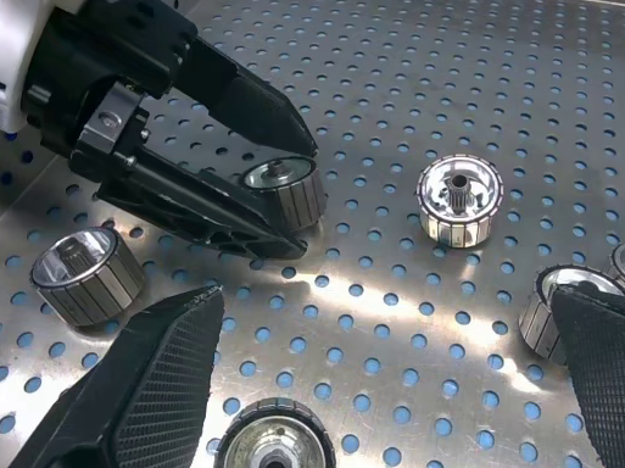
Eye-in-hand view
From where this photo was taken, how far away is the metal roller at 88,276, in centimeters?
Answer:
18.2 cm
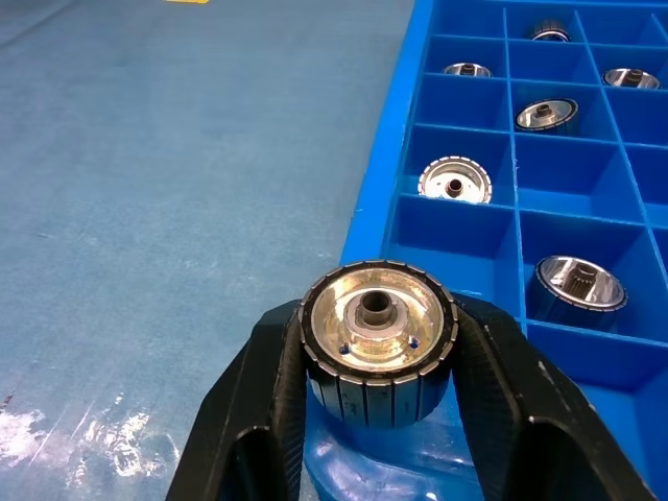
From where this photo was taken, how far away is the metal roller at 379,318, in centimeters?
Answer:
9.3 cm
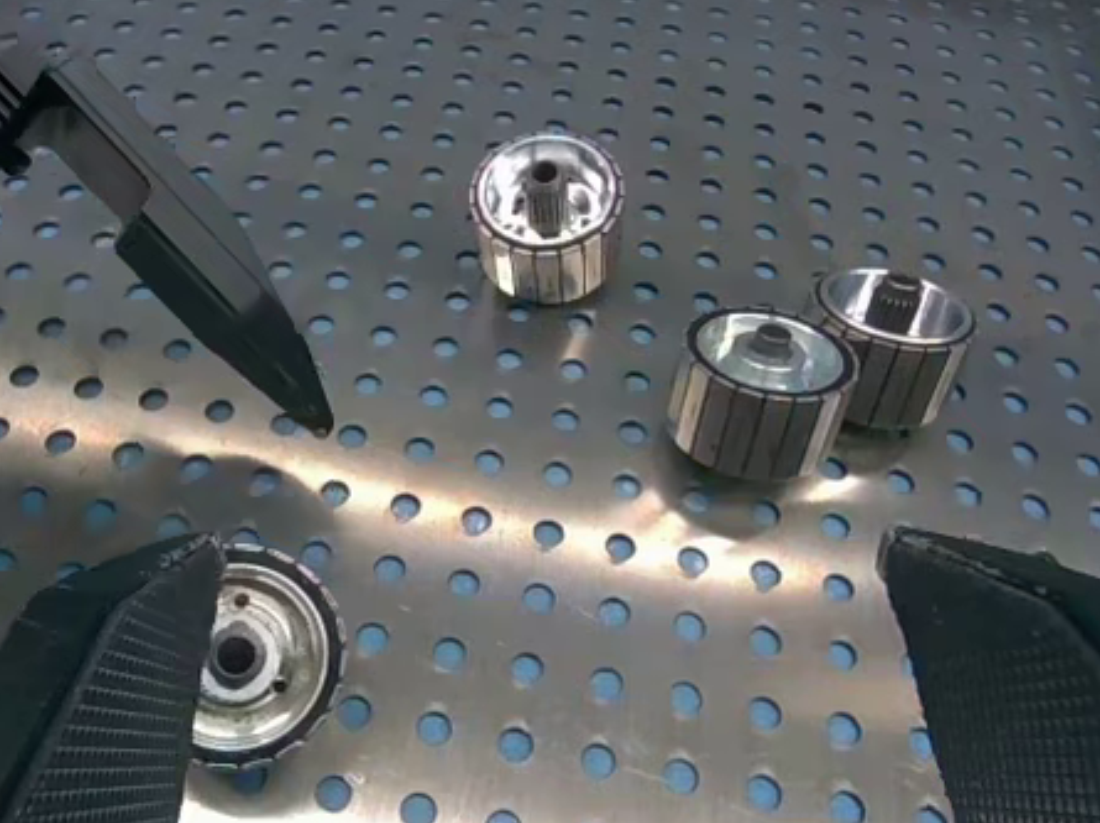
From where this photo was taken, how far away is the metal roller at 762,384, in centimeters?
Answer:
20.2 cm
